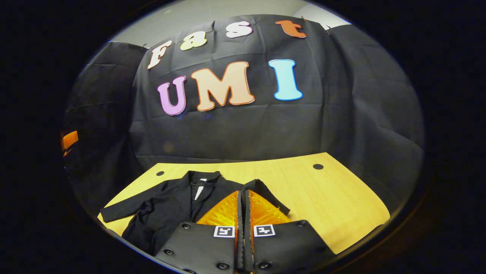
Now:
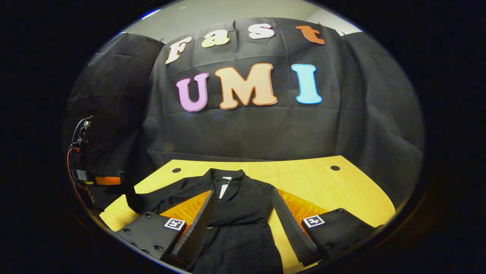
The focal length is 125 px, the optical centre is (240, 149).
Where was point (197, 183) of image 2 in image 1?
[176, 185]
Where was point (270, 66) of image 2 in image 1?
[246, 64]
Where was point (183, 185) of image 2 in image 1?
[163, 188]
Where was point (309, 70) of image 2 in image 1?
[288, 65]
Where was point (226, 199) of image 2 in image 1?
[199, 201]
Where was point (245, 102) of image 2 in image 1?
[222, 103]
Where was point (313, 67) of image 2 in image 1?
[292, 62]
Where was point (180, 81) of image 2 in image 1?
[161, 86]
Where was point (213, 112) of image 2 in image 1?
[193, 114]
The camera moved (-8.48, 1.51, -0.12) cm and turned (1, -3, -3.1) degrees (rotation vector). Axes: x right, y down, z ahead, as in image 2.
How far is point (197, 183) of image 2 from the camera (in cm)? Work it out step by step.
Match in image 1: (176, 185)
Lens distortion: too large to triangulate
Estimated depth ≈ 48.5 cm
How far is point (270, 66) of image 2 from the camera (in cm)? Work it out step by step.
Match in image 1: (246, 64)
Lens distortion: too large to triangulate
Estimated depth ≈ 59.7 cm
